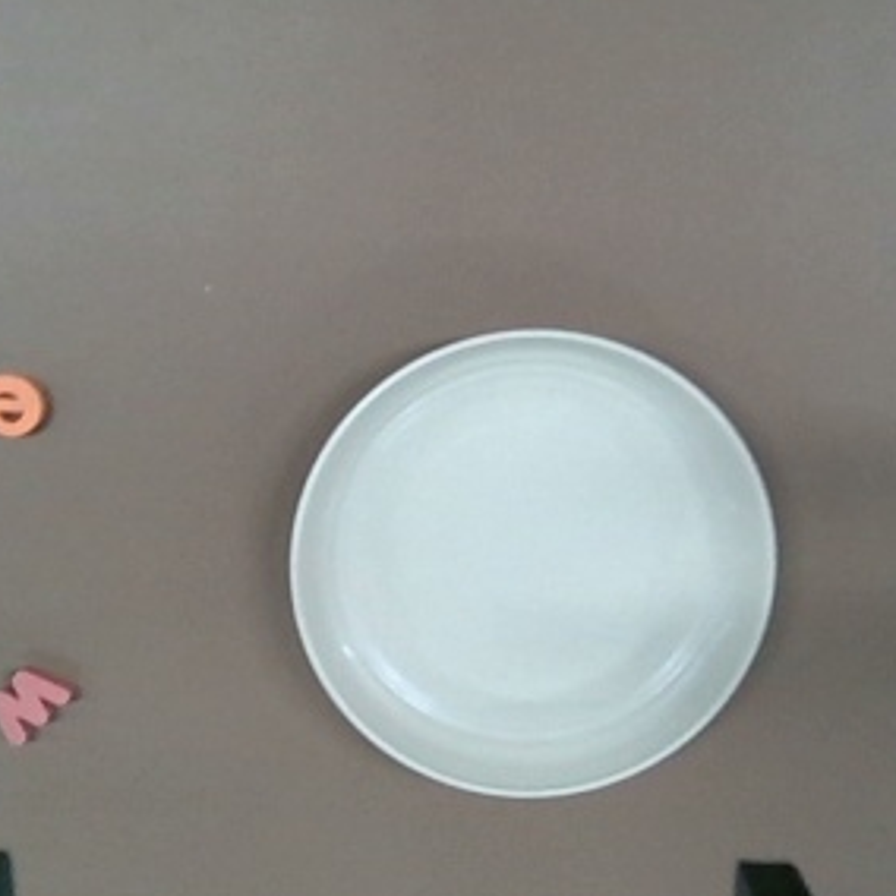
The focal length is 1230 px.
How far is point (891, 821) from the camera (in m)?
0.544
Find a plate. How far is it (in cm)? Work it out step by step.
Pixel: (531, 547)
Endpoints: (291, 564), (774, 564)
Size in pixels = 774 - 291 = 483 px
Real size ≈ 19.8 cm
Depth = focal length · real size / size in pixels = 1230 · 19.8 / 483 = 50.4 cm
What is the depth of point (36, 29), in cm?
48.3
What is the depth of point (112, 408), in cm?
51.0
